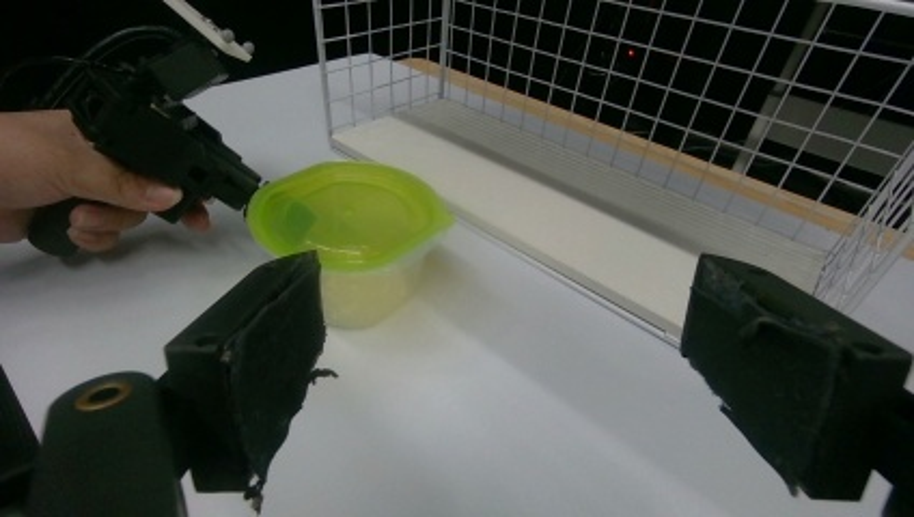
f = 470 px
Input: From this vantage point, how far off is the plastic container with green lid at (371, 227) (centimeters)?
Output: 29.1
